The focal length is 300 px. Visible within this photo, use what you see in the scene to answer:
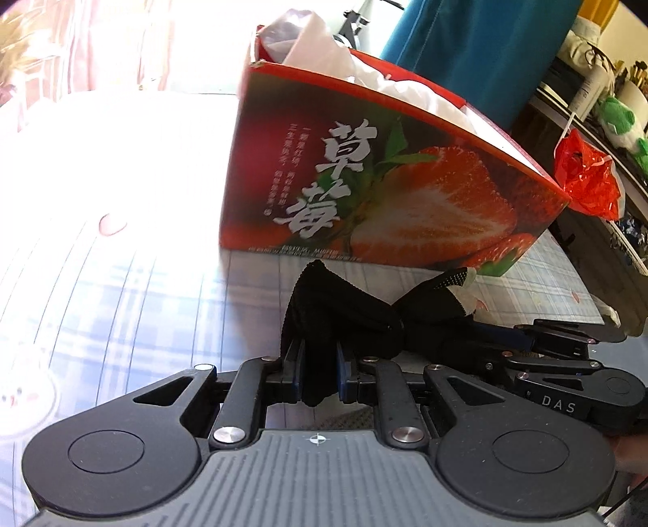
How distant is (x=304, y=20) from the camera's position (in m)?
0.205

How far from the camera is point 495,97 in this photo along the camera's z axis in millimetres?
424

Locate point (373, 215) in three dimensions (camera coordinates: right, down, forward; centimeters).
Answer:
(3.7, -4.0, 20.1)

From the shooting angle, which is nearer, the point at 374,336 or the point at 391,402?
the point at 391,402

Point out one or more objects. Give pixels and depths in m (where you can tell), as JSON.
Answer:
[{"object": "box", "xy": [385, 195], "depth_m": 0.188}, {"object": "green plush toy", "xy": [616, 118]}, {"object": "red plastic bag", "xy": [583, 178]}]

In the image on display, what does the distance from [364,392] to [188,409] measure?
0.188 ft

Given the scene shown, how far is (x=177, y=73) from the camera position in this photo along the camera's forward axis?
1418 mm

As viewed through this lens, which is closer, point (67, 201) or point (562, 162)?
point (67, 201)

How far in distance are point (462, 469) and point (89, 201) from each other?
278 mm

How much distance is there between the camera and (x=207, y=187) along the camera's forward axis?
9.60 inches

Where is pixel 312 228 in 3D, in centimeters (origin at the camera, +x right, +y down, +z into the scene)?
(-0.4, -3.1, 20.3)

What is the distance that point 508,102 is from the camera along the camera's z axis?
0.422 metres

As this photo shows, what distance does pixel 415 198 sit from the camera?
0.194 metres

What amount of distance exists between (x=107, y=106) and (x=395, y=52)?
463mm

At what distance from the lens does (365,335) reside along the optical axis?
0.541 ft

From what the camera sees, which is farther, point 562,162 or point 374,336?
point 562,162

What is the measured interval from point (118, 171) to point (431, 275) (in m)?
0.304

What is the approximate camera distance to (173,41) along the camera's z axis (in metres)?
0.619
